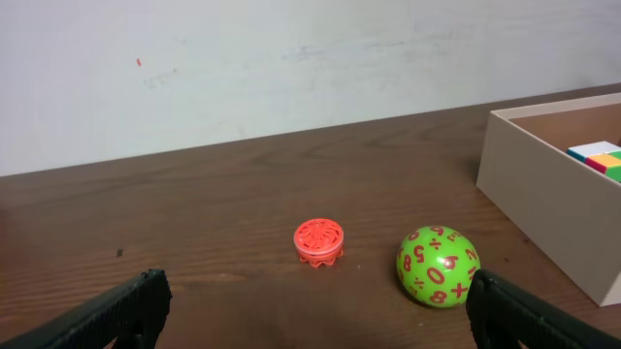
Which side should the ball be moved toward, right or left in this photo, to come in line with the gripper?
left
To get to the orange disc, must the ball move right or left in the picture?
left
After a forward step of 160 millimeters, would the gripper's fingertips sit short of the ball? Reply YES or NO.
NO
